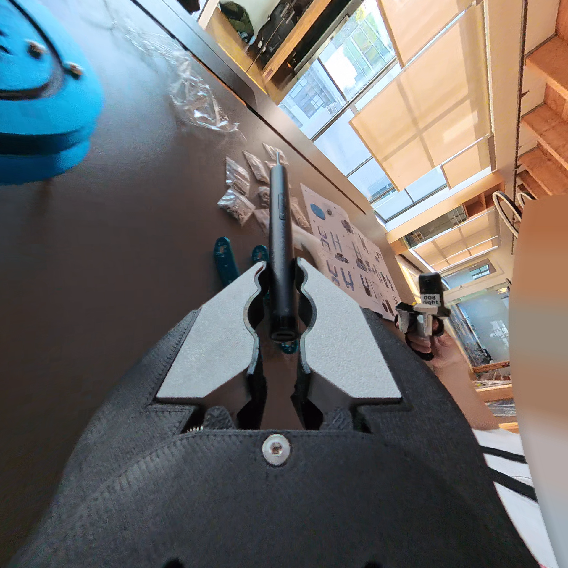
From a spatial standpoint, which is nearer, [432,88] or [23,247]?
[23,247]

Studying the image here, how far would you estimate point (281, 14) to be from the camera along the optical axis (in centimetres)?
278.2

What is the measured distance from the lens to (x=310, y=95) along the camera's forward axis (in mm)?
3428

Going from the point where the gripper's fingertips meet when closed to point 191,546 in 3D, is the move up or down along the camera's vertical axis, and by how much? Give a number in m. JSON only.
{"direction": "down", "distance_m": 0.057}

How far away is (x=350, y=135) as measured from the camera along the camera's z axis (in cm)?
410.7

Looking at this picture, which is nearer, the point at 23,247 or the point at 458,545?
the point at 458,545

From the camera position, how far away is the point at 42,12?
0.12m

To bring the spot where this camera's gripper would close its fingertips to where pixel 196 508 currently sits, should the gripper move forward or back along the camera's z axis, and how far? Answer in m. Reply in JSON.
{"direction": "back", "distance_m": 0.110}

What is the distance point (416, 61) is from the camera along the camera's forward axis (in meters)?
3.09

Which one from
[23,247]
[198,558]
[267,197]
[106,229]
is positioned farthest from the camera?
[267,197]

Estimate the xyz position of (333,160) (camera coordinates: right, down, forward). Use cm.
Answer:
(93.8, -233.4, 451.3)

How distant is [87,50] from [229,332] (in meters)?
0.34

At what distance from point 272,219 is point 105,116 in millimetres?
198

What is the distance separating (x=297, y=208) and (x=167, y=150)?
24.3 cm

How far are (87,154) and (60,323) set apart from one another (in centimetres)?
14.1

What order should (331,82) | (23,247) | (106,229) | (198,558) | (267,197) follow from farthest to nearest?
(331,82) > (267,197) > (106,229) > (23,247) > (198,558)

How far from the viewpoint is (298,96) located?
3.42 meters

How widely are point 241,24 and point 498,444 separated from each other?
4407mm

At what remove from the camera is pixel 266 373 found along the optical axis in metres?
0.23

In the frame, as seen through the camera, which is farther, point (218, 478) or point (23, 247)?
point (23, 247)

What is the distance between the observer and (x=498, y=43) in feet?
9.84

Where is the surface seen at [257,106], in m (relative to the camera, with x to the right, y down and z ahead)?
(-0.060, -0.398, 0.536)

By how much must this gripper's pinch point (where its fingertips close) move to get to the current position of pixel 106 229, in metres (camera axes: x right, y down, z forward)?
(-0.130, -0.026, 0.023)

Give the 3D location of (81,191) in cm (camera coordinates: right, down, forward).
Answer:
(-14.8, -6.7, 17.4)

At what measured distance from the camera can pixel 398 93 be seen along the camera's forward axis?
11.188 ft

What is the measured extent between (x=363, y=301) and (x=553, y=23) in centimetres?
515.2

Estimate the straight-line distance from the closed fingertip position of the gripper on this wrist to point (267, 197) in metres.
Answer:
0.25
